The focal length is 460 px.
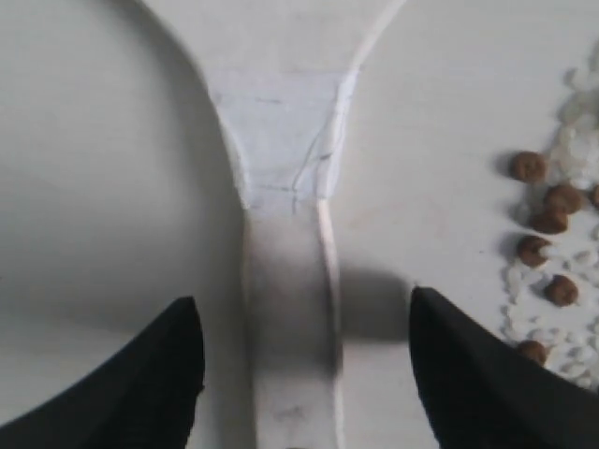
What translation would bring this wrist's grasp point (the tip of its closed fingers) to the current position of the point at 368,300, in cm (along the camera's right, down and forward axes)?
(1.8, -0.5, 0.7)

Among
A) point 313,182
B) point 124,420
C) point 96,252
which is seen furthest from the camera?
point 96,252

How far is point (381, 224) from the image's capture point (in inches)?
4.74

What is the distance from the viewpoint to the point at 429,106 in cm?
11.2

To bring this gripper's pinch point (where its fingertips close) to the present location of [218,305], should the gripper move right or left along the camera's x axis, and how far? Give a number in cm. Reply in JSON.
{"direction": "left", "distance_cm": 2.4}

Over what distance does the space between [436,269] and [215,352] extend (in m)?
0.067

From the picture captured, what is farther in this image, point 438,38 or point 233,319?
point 233,319

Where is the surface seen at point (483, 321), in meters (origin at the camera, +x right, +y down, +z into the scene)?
(0.050, 0.032, 0.125)

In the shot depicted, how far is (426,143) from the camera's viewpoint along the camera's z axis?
114 mm

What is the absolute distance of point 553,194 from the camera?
113 millimetres

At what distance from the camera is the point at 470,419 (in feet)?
0.271

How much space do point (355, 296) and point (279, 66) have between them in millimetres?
64

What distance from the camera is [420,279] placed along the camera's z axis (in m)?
0.123

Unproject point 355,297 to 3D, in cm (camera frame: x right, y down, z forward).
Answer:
(1.6, 2.6, 12.6)

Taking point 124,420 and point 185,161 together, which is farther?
point 185,161

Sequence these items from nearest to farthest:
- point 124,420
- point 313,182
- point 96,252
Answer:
point 124,420, point 313,182, point 96,252

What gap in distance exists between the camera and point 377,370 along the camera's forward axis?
0.132 m

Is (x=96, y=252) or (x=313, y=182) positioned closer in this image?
(x=313, y=182)

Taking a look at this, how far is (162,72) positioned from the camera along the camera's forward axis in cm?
11.5

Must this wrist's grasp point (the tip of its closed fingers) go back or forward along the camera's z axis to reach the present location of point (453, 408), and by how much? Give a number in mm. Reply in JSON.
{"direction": "back", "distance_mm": 28}

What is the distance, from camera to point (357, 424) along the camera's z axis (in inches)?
5.44

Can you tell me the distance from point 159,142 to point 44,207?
3.8 cm

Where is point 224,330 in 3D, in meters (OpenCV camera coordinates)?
(-0.021, 0.036, 0.132)

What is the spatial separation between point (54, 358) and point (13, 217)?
0.144ft

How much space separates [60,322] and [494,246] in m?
0.123

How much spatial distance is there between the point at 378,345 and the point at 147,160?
3.19 inches

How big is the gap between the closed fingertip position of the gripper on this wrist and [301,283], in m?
0.013
